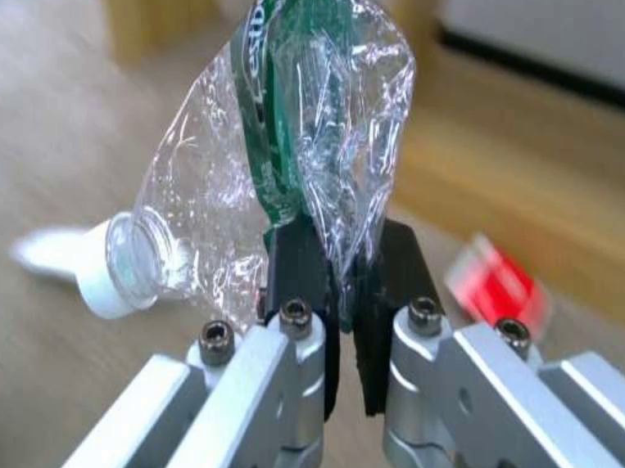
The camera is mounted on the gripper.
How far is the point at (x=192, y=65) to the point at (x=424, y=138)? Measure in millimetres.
about 648 millimetres
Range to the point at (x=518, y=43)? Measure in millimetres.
about 1112 millimetres
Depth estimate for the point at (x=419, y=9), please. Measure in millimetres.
about 661 millimetres
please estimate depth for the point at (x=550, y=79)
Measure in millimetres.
about 1104 millimetres
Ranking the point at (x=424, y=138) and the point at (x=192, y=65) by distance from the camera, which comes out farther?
the point at (x=192, y=65)
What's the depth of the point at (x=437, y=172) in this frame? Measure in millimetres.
about 693 millimetres
